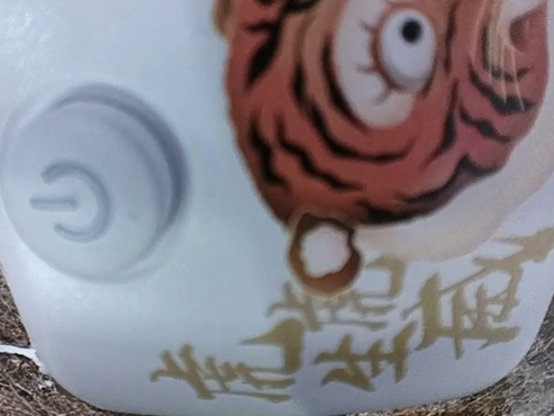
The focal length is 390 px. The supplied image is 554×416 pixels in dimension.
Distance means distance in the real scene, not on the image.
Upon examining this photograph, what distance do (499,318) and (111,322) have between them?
0.138 ft

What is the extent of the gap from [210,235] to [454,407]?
0.198 meters

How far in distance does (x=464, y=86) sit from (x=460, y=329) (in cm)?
2.5

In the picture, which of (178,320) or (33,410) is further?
(33,410)

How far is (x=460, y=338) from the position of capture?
0.038m

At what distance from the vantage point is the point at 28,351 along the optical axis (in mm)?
143

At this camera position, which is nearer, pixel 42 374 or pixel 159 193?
pixel 159 193

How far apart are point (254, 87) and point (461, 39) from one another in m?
0.017

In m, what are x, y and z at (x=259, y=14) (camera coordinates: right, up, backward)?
(-0.001, 0.014, -0.025)

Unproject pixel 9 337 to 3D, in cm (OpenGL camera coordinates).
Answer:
(-12.0, -6.1, -13.9)

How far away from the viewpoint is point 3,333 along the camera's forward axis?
5.45 inches

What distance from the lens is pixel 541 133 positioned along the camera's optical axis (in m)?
0.029

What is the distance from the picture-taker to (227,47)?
0.085 feet

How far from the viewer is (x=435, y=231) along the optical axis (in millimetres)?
33

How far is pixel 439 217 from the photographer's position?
32mm

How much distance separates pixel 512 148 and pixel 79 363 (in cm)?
5.2

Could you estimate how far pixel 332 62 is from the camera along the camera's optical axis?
0.027 metres

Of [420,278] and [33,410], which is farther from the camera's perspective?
[33,410]

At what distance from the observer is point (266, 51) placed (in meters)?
0.026

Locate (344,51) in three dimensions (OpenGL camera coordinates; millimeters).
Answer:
(5, 11, -26)
